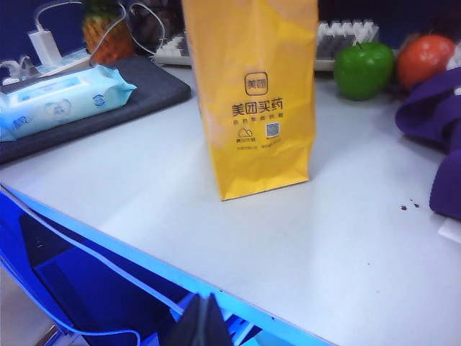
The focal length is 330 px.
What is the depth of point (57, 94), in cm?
47.7
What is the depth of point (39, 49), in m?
0.749
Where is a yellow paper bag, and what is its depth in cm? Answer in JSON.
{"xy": [252, 47], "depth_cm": 25.6}
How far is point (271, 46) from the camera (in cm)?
25.8
